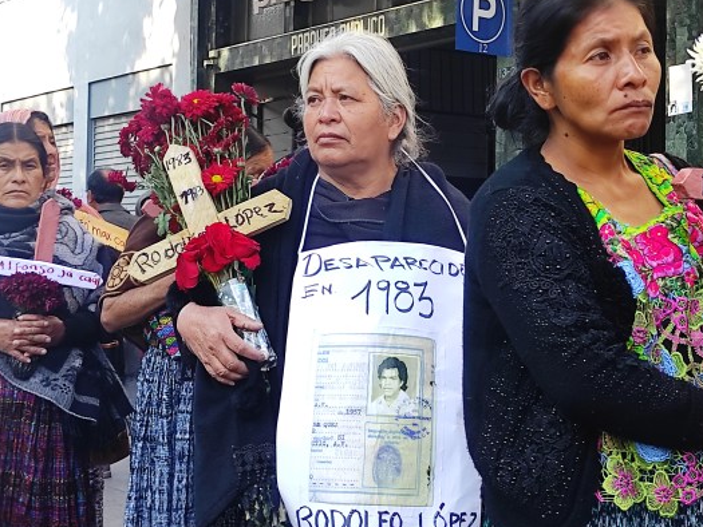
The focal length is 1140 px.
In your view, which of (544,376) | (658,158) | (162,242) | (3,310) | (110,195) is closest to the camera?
(544,376)

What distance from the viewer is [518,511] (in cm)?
200

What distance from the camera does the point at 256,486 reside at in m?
2.54

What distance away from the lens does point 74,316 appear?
411 centimetres

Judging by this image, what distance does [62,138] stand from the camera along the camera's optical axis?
17902 mm

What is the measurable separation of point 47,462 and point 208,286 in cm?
165

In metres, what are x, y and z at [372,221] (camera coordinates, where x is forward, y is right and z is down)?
(2.71, 0.05, -0.10)

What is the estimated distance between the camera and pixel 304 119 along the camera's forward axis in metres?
2.76

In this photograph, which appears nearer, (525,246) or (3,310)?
(525,246)

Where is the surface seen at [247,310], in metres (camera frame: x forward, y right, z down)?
(2.60, -0.24, 0.11)

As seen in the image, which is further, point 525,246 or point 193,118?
point 193,118

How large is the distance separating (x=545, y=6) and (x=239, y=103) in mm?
1279

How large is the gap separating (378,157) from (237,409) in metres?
0.70

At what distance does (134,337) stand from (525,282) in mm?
2380

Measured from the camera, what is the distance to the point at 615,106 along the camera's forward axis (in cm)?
205

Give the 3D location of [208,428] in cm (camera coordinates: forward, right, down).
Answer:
(261, -33, 38)

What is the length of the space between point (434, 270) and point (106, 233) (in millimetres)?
2454

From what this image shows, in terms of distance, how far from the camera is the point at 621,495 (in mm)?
1929

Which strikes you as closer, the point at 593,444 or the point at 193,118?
the point at 593,444

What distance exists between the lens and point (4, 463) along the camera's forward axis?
4034mm

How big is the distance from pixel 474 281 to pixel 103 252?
2.63 meters

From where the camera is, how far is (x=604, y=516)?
1.94 meters

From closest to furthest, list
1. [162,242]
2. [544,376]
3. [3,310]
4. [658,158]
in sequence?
[544,376]
[658,158]
[162,242]
[3,310]
